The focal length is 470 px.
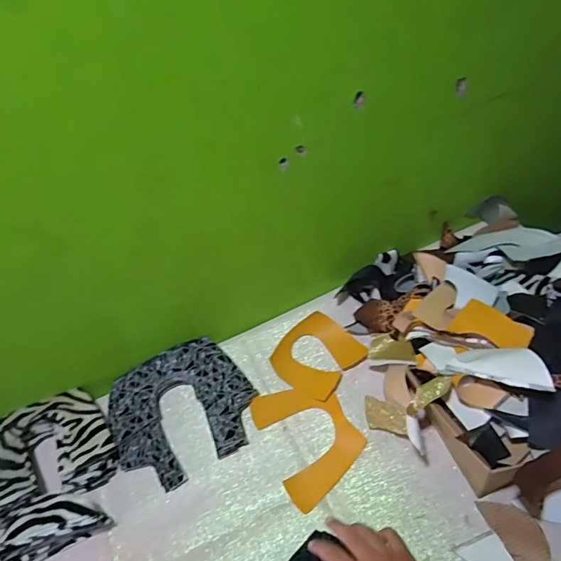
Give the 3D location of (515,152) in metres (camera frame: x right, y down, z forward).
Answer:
(0.411, -0.220, 0.806)

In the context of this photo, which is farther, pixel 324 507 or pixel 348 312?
pixel 348 312

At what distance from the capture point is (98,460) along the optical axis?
0.64 metres

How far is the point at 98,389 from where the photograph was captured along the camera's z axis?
2.436 feet

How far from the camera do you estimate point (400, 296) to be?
715 mm

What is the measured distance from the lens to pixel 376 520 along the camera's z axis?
0.55 meters

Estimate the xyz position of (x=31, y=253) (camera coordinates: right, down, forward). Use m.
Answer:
(-0.265, -0.024, 0.565)

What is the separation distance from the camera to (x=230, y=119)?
545mm

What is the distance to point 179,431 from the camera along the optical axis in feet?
2.25

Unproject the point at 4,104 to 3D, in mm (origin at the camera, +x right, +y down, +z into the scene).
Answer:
(-234, -148, 469)

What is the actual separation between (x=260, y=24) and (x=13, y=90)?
0.746 ft

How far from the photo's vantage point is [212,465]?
63.3 centimetres

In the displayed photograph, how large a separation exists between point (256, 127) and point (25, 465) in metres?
0.52

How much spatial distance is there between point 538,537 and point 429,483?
138mm

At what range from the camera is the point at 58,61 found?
460 millimetres

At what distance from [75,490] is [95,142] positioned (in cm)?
43.8

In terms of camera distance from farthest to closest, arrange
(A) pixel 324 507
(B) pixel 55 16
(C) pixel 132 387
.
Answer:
(C) pixel 132 387 > (A) pixel 324 507 > (B) pixel 55 16

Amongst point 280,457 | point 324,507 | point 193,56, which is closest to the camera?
point 193,56

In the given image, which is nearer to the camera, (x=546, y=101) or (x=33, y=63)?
(x=33, y=63)

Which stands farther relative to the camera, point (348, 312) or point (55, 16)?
point (348, 312)

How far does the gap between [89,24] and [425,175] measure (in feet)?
1.46

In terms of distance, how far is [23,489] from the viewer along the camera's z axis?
0.63m

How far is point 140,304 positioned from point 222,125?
0.28 meters
